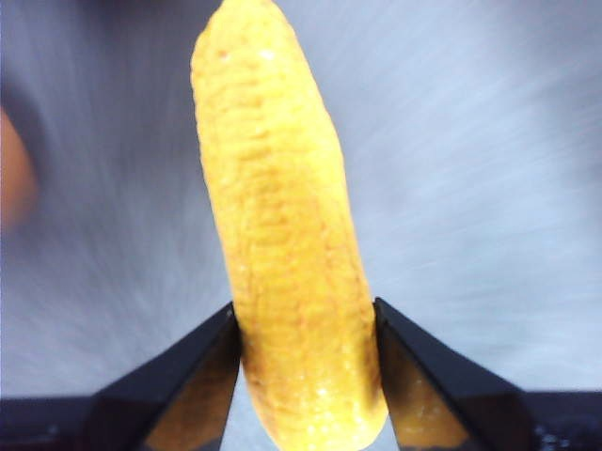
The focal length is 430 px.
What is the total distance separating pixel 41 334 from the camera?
19.8cm

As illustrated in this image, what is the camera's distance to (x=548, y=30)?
239 mm

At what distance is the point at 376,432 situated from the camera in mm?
112

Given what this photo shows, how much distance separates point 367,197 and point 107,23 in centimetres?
14.8

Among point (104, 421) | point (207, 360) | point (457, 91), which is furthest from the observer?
point (457, 91)

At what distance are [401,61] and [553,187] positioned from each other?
0.11 meters

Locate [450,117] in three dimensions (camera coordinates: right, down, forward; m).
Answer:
(0.077, -0.059, 0.232)

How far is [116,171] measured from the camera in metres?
0.20

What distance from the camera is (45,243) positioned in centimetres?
19.6

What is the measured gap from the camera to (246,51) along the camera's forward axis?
10.3cm

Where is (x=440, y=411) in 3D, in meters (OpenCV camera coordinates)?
(0.024, 0.033, 0.077)

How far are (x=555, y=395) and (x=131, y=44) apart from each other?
8.25 inches

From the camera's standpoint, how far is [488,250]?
0.24 m

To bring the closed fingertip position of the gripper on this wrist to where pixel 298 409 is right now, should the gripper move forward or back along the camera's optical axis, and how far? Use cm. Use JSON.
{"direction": "back", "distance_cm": 2.6}

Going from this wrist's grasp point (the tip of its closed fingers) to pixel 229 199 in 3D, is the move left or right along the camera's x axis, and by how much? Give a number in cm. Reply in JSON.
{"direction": "left", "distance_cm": 1.9}

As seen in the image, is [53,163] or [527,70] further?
[527,70]

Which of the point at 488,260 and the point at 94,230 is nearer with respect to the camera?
the point at 94,230

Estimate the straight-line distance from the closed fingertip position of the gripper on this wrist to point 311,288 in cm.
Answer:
3.1

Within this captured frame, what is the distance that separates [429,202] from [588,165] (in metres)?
0.10

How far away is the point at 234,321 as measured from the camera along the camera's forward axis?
0.11 meters

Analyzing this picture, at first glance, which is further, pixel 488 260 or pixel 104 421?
pixel 488 260

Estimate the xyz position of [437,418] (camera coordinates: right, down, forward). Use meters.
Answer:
(0.024, 0.036, 0.079)

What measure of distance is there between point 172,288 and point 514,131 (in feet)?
0.66

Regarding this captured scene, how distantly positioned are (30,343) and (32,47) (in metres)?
0.13

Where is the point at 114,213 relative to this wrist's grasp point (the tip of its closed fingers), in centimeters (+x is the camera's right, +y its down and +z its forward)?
(-9.1, -3.3, 6.8)

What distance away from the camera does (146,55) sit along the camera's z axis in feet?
0.66

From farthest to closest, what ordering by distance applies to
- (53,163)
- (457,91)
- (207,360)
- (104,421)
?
(457,91) → (53,163) → (207,360) → (104,421)
